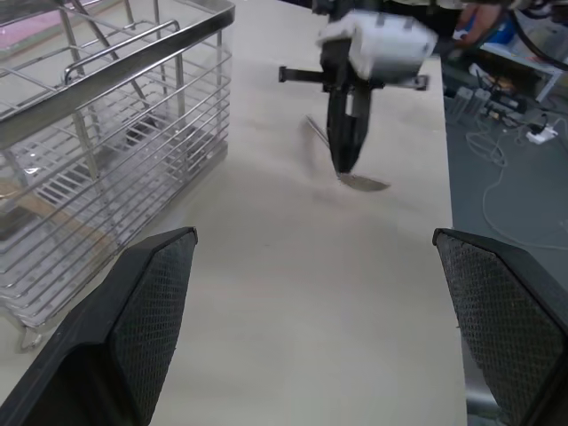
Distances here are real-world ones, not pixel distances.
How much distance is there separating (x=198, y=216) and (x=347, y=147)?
13.7cm

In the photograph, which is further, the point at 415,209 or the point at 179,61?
the point at 415,209

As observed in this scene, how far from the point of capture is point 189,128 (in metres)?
0.258

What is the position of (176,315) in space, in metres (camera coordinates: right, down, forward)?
(-0.026, 0.024, 0.084)

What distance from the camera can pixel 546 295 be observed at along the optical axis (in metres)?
0.063

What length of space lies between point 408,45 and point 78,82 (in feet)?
0.589

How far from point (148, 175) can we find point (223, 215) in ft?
0.230

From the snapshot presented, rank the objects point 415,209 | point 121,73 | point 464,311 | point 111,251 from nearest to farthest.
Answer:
point 464,311
point 121,73
point 111,251
point 415,209

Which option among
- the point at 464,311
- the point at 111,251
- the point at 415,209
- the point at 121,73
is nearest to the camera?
the point at 464,311

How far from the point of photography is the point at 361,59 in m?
0.222

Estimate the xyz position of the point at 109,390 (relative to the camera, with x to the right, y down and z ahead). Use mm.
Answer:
(-30, 31, 60)

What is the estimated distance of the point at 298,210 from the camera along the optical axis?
0.314m

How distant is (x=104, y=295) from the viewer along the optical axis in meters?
0.065

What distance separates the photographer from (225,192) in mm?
315

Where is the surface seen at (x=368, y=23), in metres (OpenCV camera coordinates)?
(0.053, -0.120, 0.218)

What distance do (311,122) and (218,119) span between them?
15.7cm

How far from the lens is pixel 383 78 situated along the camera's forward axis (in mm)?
224

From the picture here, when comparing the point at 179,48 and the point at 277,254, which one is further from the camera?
the point at 277,254

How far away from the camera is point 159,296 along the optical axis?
74mm

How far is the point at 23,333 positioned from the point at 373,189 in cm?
29.8

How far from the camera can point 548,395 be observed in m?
0.060

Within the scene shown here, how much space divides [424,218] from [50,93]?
30.4 cm

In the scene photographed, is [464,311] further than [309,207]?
No
